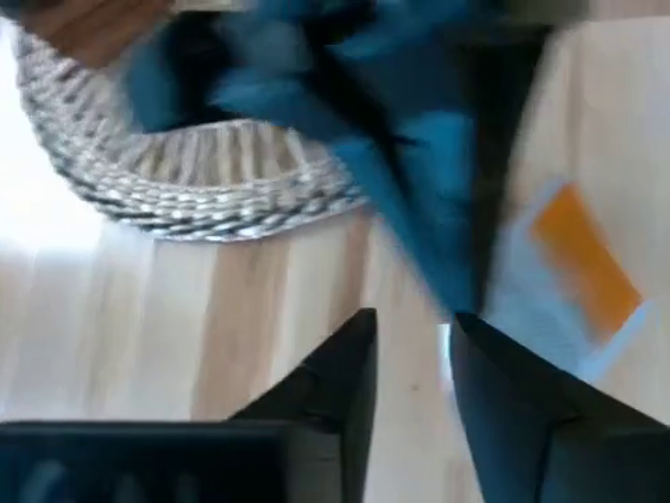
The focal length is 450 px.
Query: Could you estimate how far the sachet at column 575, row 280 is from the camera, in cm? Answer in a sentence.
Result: From the lens, the sachet at column 575, row 280 is about 17.7 centimeters away.
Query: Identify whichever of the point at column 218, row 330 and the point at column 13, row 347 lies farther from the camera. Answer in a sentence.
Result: As for the point at column 218, row 330 and the point at column 13, row 347, the farther away is the point at column 13, row 347.
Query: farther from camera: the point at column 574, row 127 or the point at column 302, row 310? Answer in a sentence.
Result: In terms of distance to the camera, between the point at column 574, row 127 and the point at column 302, row 310 the larger belongs to the point at column 302, row 310.
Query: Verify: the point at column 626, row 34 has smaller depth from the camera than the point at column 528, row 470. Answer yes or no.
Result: No
